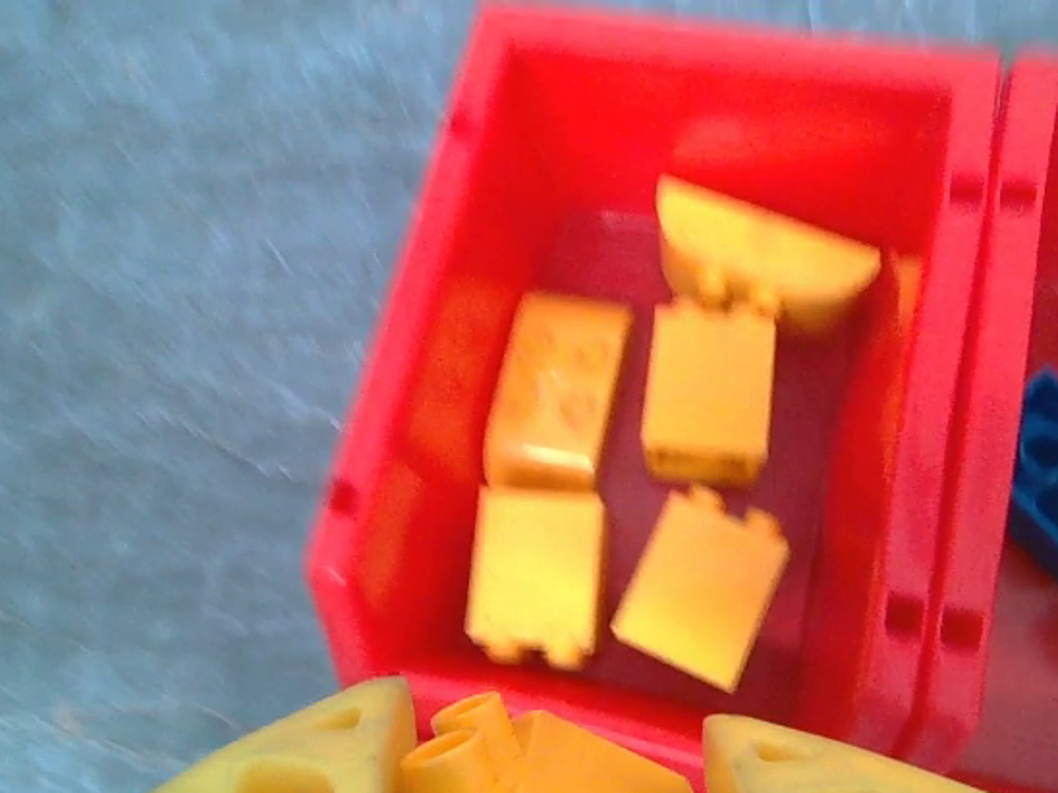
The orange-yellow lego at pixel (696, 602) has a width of 32 mm.
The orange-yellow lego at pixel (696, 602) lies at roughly 185 mm from the camera.
